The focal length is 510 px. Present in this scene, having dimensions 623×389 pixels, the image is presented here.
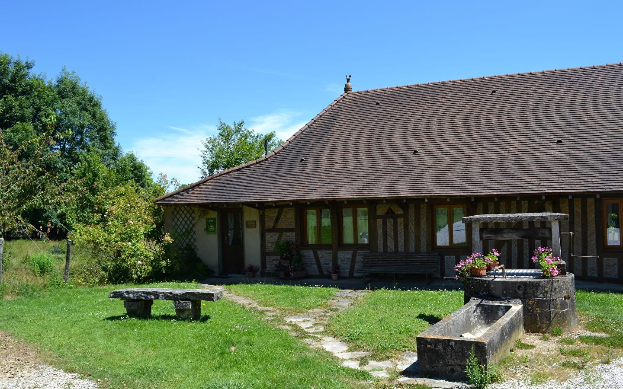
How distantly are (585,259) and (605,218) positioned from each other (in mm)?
1058

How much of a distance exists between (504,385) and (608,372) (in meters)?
1.38

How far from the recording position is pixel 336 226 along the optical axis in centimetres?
1422

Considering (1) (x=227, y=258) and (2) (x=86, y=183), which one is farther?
(2) (x=86, y=183)

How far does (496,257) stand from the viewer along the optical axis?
8.58 m

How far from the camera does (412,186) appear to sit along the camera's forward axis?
42.3 feet

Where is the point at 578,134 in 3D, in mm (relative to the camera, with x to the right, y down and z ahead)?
(6744, -1513, 12977)

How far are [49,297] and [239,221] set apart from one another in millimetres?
5720

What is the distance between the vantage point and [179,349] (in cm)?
673

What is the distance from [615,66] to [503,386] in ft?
41.9

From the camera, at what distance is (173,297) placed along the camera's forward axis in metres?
8.34

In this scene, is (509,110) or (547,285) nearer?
(547,285)

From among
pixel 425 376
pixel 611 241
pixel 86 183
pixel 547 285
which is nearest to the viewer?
pixel 425 376

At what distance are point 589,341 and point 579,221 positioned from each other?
5.64m

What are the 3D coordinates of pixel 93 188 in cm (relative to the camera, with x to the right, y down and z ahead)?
(-1002, -29, 2364)

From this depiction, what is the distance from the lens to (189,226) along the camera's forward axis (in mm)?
15680

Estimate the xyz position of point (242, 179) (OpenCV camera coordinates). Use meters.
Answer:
(-2.09, -0.46, 15.45)

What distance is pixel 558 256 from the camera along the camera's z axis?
8.30 meters

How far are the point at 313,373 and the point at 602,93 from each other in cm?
1234

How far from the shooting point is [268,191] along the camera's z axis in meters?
14.3

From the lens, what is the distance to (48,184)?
1409 cm

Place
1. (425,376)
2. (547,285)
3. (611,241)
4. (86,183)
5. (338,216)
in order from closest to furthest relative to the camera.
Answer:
(425,376) < (547,285) < (611,241) < (338,216) < (86,183)
